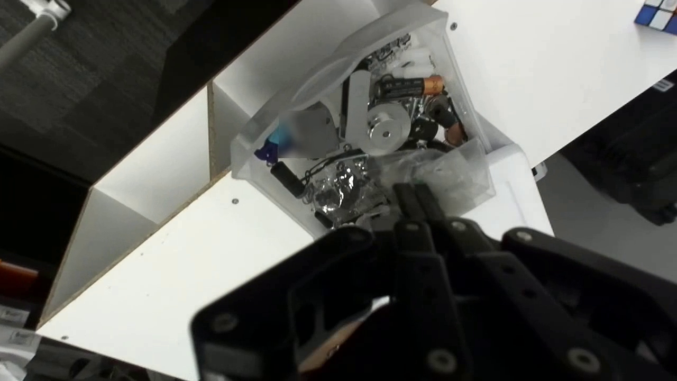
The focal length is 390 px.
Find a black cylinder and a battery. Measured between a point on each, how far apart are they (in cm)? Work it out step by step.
Black cylinder: at (287, 178), depth ≈ 30.0 cm
Battery: at (404, 87), depth ≈ 27.4 cm
Gap in the image plane ≈ 10.7 cm
Depth gap = 30.0 − 27.4 = 2.6 cm
Straight-line distance = √(gap in the image plane² + depth gap²) = √(10.7² + 2.6²) = 11.0 cm
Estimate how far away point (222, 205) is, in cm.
44.5
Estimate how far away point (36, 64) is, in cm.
100.7
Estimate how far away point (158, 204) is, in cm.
76.7
